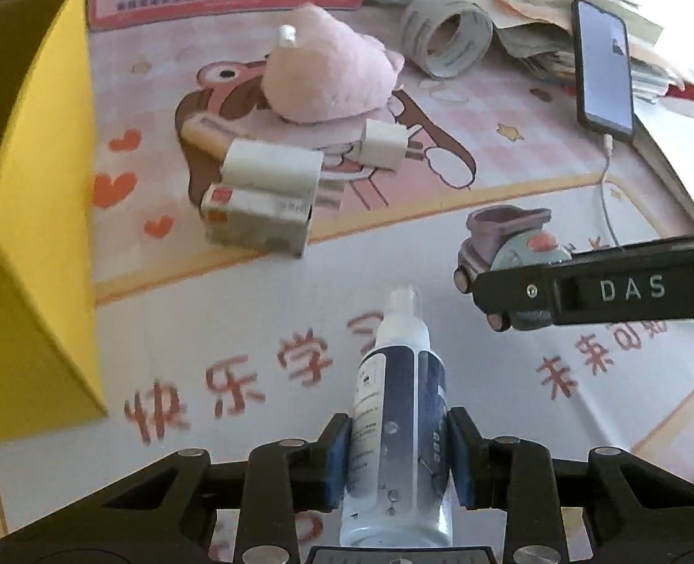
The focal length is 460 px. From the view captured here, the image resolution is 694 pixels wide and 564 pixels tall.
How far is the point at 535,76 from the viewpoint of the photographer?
0.47 meters

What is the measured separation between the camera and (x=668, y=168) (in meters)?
0.39

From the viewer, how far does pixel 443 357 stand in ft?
0.75

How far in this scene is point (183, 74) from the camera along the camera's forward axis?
13.67 inches

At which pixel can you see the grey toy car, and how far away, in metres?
(510, 248), 0.196 metres

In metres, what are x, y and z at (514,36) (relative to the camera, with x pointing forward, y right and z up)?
(0.432, 0.174, 0.274)

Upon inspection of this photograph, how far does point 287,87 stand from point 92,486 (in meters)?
0.26

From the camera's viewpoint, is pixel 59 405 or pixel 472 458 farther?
pixel 59 405

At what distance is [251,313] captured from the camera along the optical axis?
22.7cm

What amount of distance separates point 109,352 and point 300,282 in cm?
10.5

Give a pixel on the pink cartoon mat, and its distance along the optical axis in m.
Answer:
(526,174), 0.343 m

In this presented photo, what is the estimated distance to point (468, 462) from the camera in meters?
0.10

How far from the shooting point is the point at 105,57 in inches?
13.97

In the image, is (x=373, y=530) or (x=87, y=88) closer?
(x=373, y=530)

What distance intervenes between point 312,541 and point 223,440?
0.06m

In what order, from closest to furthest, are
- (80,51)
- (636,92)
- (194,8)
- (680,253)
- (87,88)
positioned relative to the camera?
(680,253) < (80,51) < (87,88) < (194,8) < (636,92)

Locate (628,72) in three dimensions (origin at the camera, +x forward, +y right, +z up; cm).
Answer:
(40.2, 29.9, 23.8)

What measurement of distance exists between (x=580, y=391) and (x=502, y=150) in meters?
0.21

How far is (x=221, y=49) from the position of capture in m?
0.38

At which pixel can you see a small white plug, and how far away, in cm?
(383, 143), 29.2 cm
